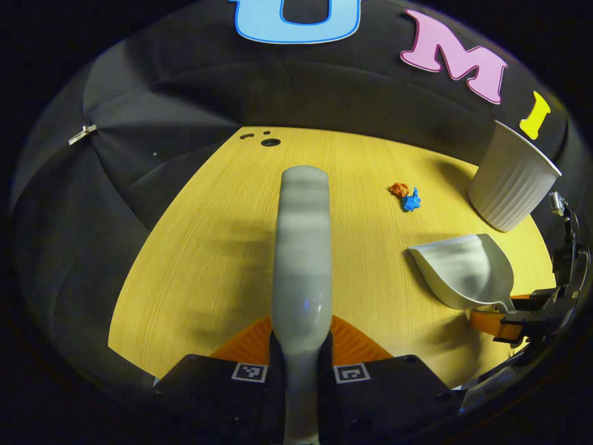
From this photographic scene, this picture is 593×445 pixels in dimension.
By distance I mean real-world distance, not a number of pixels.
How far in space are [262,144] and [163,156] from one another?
0.340 metres

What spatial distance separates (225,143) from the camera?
51.4 centimetres

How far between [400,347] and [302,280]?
0.197 meters

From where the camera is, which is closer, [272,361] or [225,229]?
[272,361]

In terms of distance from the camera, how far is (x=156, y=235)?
286 millimetres

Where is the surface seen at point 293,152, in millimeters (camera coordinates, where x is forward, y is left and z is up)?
(469, 9, 200)

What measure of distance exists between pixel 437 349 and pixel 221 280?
321mm

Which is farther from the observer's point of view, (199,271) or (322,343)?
(199,271)

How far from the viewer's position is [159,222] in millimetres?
306

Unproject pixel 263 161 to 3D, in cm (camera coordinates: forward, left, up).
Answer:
(44.0, 7.8, 16.4)

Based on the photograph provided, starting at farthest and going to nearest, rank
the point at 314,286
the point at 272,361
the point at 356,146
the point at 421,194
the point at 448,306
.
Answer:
1. the point at 356,146
2. the point at 421,194
3. the point at 448,306
4. the point at 314,286
5. the point at 272,361

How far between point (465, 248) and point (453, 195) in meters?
0.207

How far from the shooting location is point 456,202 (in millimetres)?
363

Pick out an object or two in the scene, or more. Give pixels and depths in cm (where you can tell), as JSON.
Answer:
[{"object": "orange paper scrap", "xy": [399, 189], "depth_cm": 35.4}, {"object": "small broom", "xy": [302, 247], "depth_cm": 12.3}, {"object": "white ribbed garbage bin", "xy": [512, 179]}]

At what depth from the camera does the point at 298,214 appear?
0.439ft

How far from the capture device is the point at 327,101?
453 millimetres

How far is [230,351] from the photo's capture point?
0.084 meters

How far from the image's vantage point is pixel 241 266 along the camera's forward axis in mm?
259
